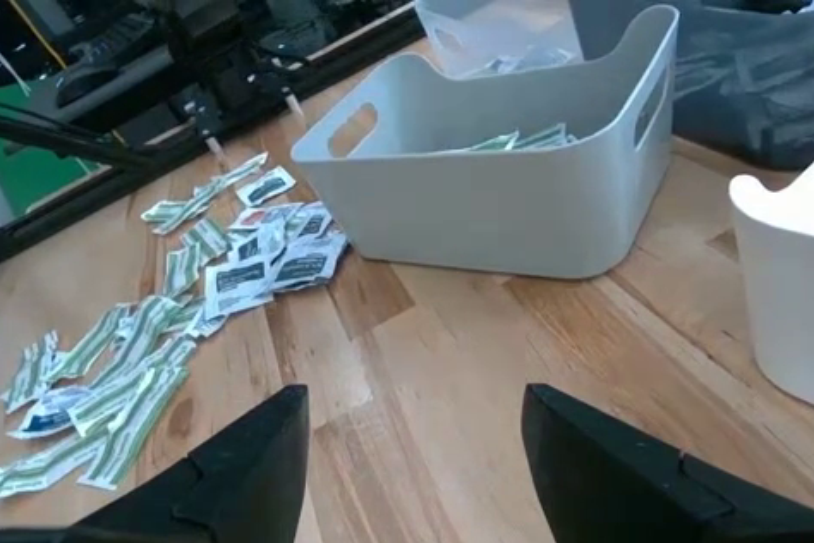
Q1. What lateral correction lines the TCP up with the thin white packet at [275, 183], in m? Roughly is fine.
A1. Looks like 0.10 m to the left.

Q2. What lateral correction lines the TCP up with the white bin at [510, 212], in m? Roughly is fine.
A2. Looks like 0.05 m to the right.

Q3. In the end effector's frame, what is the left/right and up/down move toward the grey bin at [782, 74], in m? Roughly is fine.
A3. Shift 0.23 m to the right and 0.07 m up.

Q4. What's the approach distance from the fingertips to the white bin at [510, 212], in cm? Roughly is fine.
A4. 16 cm more.

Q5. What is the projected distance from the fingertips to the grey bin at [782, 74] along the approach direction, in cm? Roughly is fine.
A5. Approx. 25 cm.

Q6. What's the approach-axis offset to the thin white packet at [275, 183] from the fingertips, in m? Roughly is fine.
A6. 0.44 m.

